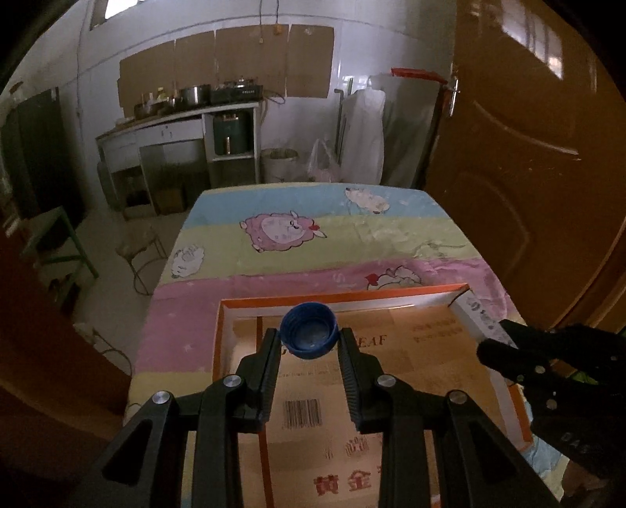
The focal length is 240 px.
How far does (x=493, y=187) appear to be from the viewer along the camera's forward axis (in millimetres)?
558

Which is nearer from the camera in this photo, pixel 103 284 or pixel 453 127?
pixel 453 127

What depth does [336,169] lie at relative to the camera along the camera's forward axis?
122.4cm

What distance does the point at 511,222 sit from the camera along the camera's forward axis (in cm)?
50.1

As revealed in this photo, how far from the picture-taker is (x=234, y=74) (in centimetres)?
128.1

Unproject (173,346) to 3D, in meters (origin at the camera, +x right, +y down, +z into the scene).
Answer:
(-0.146, 0.078, 0.219)

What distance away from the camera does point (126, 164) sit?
1191 millimetres

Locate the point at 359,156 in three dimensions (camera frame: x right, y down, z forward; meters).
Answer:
(0.277, -0.664, 1.230)

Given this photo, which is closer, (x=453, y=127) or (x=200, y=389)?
(x=200, y=389)

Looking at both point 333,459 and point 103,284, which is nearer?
point 333,459

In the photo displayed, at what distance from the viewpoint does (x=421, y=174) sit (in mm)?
1047

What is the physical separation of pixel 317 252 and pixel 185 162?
67.08 inches

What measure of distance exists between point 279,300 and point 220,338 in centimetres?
7.0

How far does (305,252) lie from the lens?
33.9cm

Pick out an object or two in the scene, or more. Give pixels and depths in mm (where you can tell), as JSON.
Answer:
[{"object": "green stool", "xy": [77, 242]}, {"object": "orange-rimmed cardboard box", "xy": [340, 296], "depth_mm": 248}, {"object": "striped sheep-print cloth", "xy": [313, 234], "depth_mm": 368}, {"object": "bin", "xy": [277, 164], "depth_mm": 1546}, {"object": "blue bottle cap", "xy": [309, 330], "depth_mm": 125}, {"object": "brown door", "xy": [528, 156]}]

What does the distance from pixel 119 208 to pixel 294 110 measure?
1609mm

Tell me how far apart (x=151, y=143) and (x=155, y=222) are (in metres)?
0.589

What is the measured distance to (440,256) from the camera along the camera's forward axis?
1.164ft
